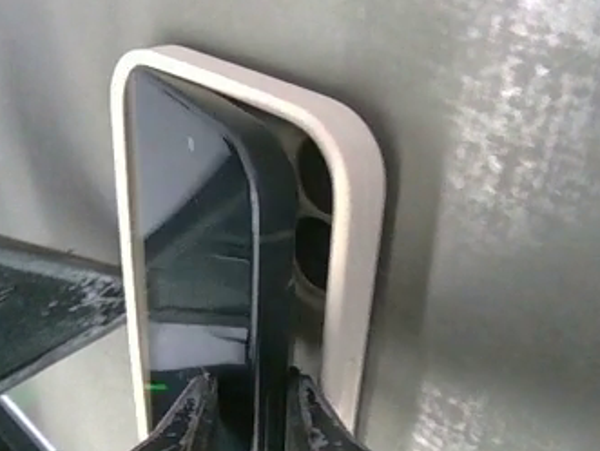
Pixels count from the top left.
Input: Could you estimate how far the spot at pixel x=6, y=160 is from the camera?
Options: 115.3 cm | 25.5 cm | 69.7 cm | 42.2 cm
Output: 25.5 cm
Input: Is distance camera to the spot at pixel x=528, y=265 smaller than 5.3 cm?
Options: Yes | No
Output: No
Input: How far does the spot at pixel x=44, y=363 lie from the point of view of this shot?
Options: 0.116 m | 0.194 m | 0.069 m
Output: 0.194 m
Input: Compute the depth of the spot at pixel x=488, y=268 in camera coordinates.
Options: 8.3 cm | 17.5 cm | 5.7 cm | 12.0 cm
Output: 12.0 cm
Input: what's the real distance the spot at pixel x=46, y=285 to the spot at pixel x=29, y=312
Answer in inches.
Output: 0.3 in
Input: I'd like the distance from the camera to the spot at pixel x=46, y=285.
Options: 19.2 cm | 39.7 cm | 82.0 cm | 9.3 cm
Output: 19.2 cm
